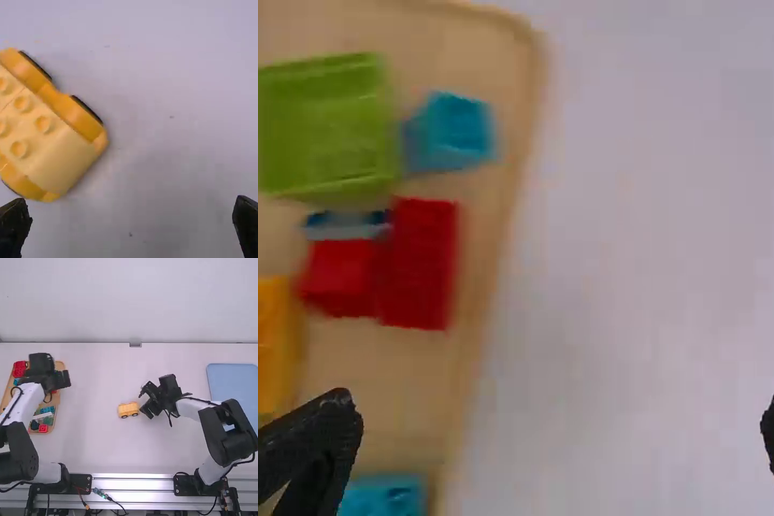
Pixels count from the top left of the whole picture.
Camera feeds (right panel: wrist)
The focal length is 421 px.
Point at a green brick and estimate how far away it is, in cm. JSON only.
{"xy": [324, 122], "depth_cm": 21.7}
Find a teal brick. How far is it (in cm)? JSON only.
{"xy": [449, 131], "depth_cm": 21.4}
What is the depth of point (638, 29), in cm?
24.7
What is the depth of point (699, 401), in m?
0.219
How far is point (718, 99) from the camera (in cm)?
24.1
